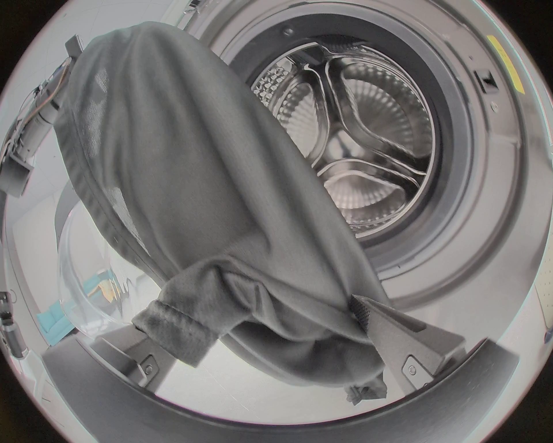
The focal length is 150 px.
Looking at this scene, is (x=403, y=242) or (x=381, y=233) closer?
(x=403, y=242)

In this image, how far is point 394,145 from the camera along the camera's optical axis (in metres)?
0.283

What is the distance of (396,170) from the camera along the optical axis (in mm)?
305

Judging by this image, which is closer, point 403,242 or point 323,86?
point 403,242

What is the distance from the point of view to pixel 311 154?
1.325 ft

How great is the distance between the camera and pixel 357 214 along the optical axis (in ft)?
1.348

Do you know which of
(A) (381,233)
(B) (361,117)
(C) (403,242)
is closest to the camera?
(C) (403,242)

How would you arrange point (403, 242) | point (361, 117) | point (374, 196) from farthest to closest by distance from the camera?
1. point (374, 196)
2. point (361, 117)
3. point (403, 242)

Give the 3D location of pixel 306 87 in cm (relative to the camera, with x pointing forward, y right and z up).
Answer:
(33.5, 8.4, 37.9)

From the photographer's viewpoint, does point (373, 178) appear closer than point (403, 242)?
No

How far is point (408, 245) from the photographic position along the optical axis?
4.57 inches

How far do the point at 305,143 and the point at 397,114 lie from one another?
0.861 ft

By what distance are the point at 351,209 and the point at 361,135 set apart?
8.29 inches

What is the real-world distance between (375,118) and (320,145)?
6.26 inches

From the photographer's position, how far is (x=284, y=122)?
413 millimetres

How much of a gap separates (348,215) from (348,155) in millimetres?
177

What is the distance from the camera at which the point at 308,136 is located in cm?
39.0

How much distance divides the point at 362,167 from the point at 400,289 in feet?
1.035

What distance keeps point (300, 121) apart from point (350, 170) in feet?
0.662

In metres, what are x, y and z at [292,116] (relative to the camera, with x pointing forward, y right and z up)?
(0.393, 0.048, 0.312)

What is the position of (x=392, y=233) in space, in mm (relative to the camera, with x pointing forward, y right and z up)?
(156, 143, -16)

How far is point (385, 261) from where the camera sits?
0.447ft

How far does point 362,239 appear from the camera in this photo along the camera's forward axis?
0.667 ft
